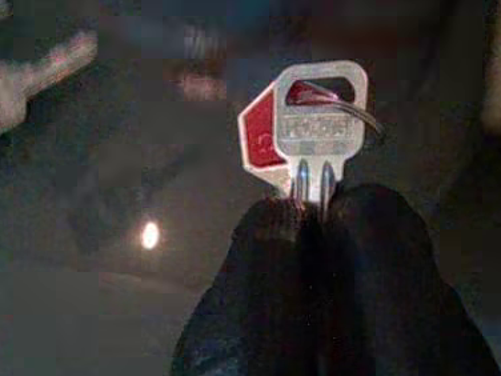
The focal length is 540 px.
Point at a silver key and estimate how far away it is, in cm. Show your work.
Position in the image: (311, 132)
Edge pixels: (275, 134), (362, 137)
Size in pixels = √((362 − 275)² + (137 − 134)²) = 87 px
Real size ≈ 1.6 cm
Distance = focal length × real size / size in pixels = 540 × 1.6 / 87 = 9.9 cm
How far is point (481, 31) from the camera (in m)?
0.15
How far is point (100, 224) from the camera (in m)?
0.15
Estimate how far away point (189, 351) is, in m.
0.06
